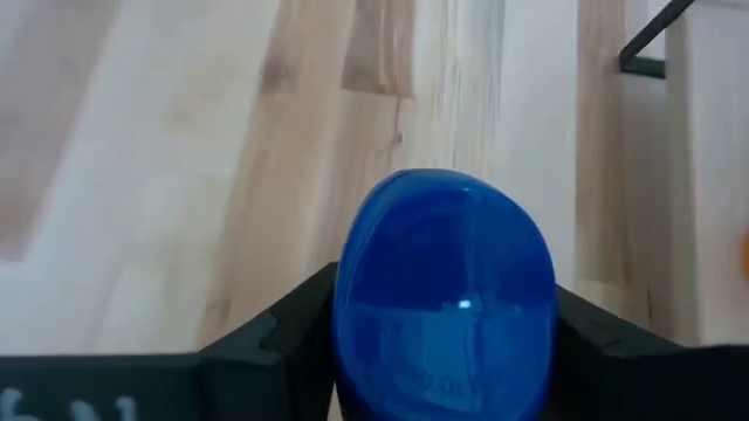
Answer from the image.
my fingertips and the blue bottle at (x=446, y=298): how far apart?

0.038 m.

